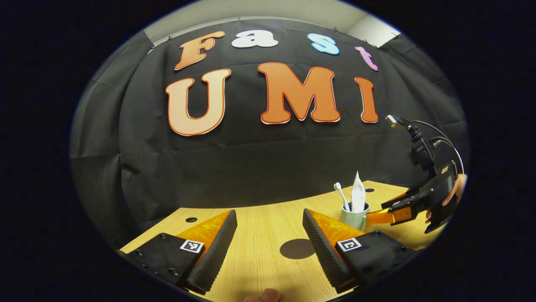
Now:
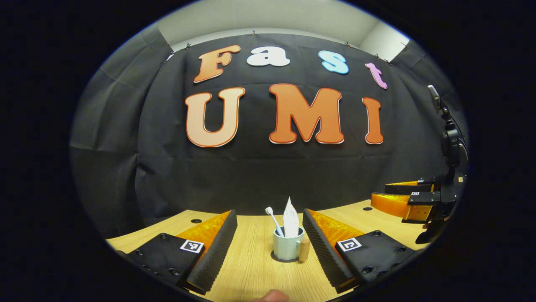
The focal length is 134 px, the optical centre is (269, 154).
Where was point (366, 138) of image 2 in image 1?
[361, 116]
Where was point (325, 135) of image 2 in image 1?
[320, 113]
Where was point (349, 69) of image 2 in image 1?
[340, 51]
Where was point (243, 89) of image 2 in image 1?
[228, 71]
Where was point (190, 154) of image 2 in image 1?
[175, 146]
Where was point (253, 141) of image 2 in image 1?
[244, 124]
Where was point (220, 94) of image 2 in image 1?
[203, 77]
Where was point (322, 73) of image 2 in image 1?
[312, 53]
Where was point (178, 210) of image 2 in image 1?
[171, 209]
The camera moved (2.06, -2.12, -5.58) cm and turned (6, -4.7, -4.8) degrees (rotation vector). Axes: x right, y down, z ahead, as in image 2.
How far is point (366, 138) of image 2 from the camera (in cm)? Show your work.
Match in image 1: (361, 116)
Lens distortion: too large to triangulate
Depth by eye ≈ 61.3 cm
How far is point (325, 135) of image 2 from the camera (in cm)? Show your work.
Match in image 1: (320, 113)
Lens distortion: too large to triangulate
Depth by eye ≈ 59.0 cm
